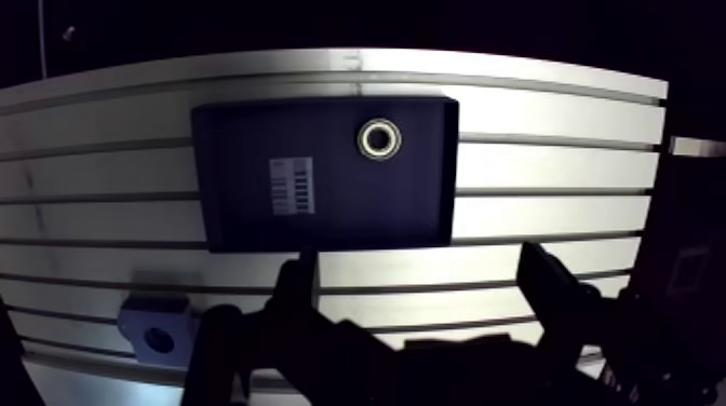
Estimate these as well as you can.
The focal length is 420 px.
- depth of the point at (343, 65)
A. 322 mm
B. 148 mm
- A
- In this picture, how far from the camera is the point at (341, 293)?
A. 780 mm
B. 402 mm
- B
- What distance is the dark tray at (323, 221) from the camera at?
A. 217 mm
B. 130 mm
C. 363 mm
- C
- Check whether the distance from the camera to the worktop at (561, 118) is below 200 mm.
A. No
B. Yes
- A
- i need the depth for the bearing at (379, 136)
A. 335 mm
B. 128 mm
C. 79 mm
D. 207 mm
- A
